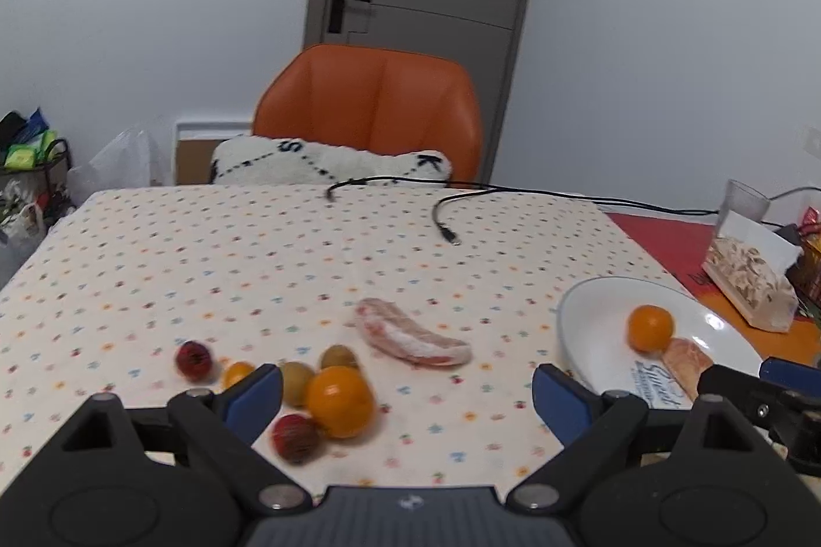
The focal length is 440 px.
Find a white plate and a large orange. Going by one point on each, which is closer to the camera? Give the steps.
White plate: at (594, 309), depth ≈ 33.2 cm
Large orange: at (341, 405), depth ≈ 21.2 cm
Compare the depths: 21.2 < 33.2
Closer: large orange
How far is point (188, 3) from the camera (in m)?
1.24
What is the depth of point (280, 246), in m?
0.39
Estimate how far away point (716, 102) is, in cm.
79.9
